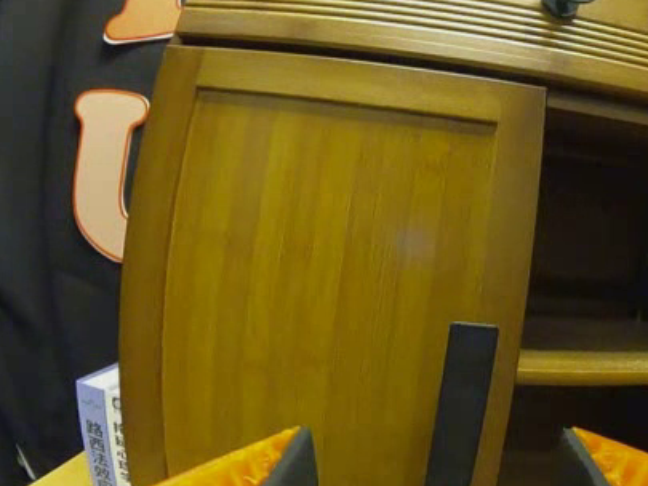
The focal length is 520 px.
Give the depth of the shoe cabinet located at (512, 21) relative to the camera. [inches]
Looks like 12.2 inches.
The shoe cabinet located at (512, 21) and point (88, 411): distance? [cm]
That's roughly 57.3 centimeters.
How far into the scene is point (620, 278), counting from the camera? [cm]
I'd estimate 64.6 centimeters.
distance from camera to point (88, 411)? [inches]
The camera is 19.1 inches from point (88, 411).
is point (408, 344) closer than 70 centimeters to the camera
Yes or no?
yes
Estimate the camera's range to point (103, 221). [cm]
Somewhere near 83.2 centimeters.
